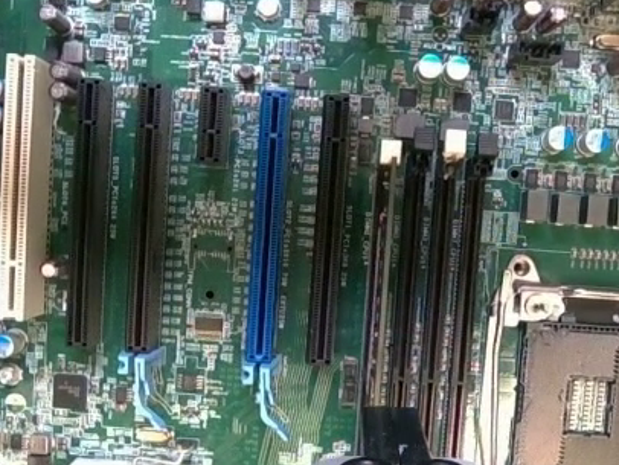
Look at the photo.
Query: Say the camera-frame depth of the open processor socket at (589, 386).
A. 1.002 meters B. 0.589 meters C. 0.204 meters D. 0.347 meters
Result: C. 0.204 meters
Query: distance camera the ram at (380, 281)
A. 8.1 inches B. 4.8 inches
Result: A. 8.1 inches
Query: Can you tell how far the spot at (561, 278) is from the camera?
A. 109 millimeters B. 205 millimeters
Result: B. 205 millimeters
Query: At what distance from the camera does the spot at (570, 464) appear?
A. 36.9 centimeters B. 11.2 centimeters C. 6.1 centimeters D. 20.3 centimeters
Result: D. 20.3 centimeters
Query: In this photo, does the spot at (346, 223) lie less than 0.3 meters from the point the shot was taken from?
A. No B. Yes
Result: B. Yes
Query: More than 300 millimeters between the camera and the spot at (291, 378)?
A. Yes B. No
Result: B. No
